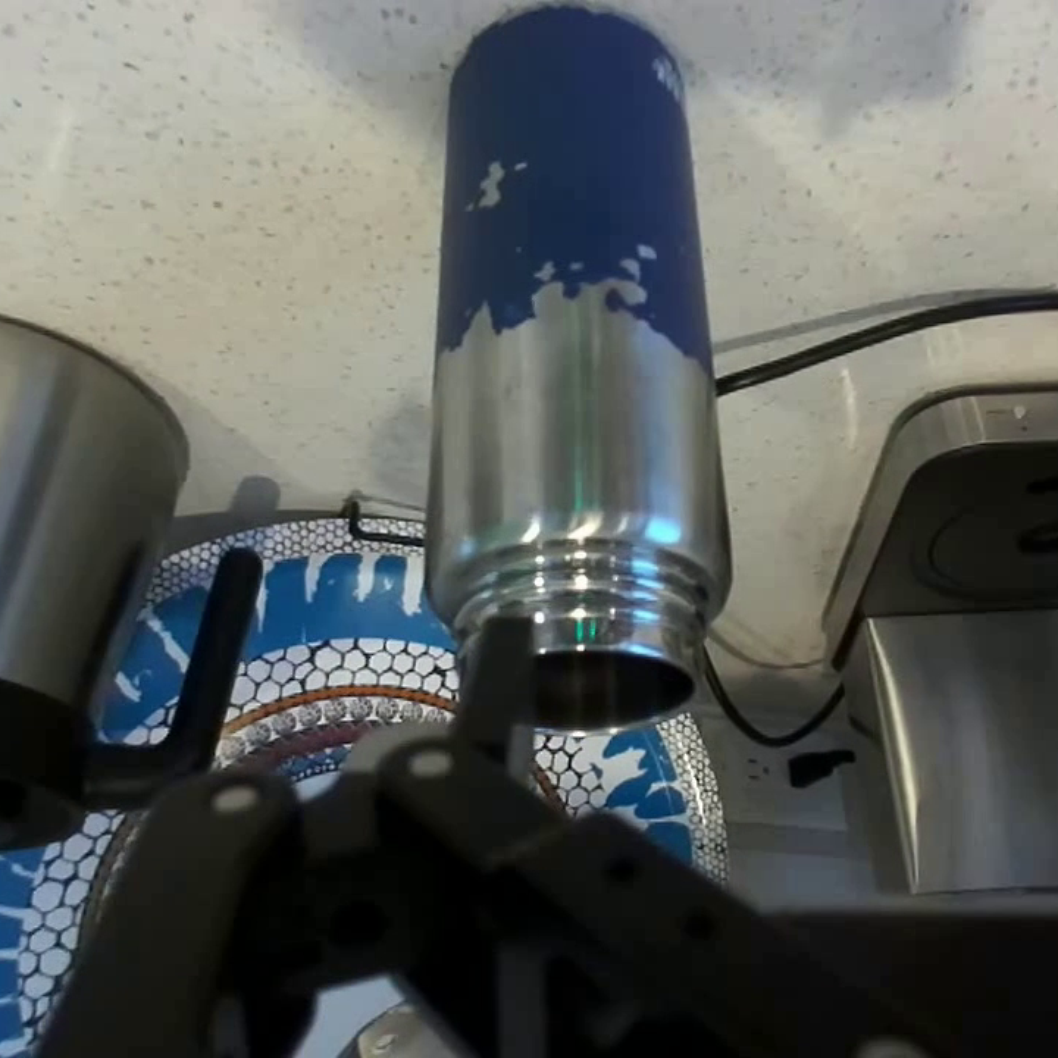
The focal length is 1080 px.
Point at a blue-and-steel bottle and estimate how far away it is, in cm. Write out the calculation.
Position in the image: (581, 369)
Edge pixels: (434, 377), (711, 357)
Span in pixels = sqrt((711 - 434)**2 + (377 - 357)**2) = 278 px
True span ~ 6.8 cm
Distance = focal length * true span / span in pixels = 1080 * 6.8 / 278 = 26.4 cm
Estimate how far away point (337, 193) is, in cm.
37.1
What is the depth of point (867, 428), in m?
0.510
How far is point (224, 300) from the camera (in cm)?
41.5
